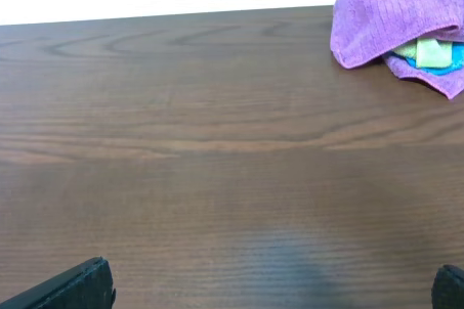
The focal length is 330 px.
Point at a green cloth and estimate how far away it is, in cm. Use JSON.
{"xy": [429, 50], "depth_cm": 36.8}
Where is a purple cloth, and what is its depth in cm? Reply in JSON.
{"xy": [386, 14], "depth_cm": 38.7}
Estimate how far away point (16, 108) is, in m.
0.397
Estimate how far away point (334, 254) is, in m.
0.246
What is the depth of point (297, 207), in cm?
27.7
